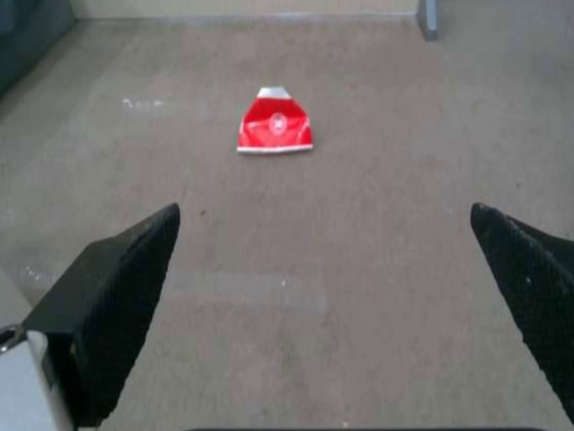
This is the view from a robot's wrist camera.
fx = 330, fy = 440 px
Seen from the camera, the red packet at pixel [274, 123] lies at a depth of 72.9 centimeters.
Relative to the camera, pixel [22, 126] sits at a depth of 87.0 centimeters.
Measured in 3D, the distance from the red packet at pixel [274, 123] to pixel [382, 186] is 25.6 centimeters.
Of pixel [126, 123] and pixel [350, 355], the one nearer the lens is pixel [350, 355].
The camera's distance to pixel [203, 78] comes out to 93.1 centimeters.
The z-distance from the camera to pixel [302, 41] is 101.2 centimeters.
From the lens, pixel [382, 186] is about 63.1 centimeters away.
